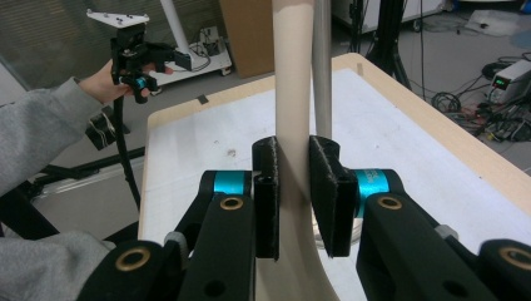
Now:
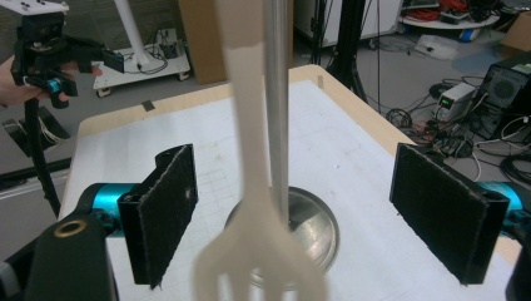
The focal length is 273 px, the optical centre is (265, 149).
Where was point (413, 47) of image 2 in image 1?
[464, 24]
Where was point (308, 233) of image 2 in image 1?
hidden
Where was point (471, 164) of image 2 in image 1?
[529, 149]
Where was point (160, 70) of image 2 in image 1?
[204, 68]
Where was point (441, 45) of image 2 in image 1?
[497, 20]
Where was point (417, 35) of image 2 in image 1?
[469, 12]
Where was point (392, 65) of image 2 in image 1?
[439, 47]
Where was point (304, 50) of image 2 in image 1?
[343, 38]
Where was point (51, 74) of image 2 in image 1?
[138, 74]
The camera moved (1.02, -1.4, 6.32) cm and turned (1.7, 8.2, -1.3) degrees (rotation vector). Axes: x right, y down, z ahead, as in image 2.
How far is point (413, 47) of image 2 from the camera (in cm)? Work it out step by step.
Same point in image 1: (464, 24)
Lens distortion: small
Without the rotation = (464, 24) rotated by (-1.7, -8.2, 1.3) degrees = (410, 48)
Shift in x = 410 − 413 = -3 px, too small to triangulate
Estimated depth ≈ 223.2 cm
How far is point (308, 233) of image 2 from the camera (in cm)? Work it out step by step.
Same point in image 1: hidden, so can't triangulate
Estimated depth ≈ 34.0 cm
